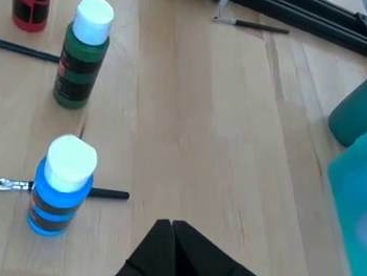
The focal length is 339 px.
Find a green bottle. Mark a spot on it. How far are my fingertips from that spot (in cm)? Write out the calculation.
Where the fingertips would meet: at (174, 235), depth: about 10.9 cm
Green bottle: at (83, 52), depth: about 25.4 cm
Forward = object depth - fingertip depth = 25.4 - 10.9 = 14.5 cm
Right of the fingertips: about -5.5 cm
Down from the fingertips: about -11.2 cm
Straight-line distance = sqrt(forward^2 + right^2 + down^2) = sqrt(14.5^2 + (-5.5)^2 + (-11.2)^2) = 19.1 cm
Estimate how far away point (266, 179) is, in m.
0.367
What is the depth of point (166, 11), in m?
0.427
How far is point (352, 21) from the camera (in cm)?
57.6
